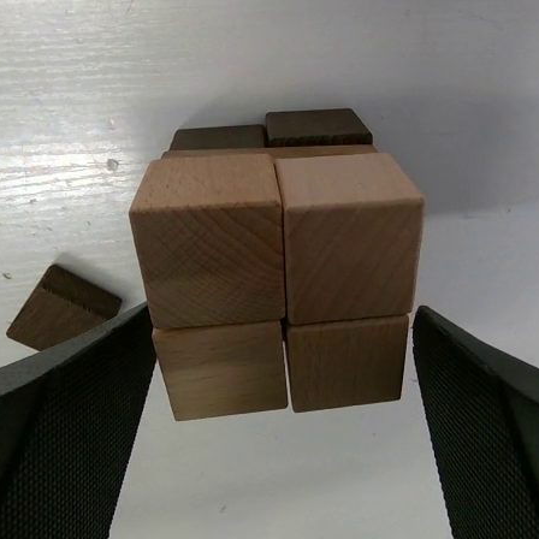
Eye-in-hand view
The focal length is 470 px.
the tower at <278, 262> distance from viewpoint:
9.8 centimetres
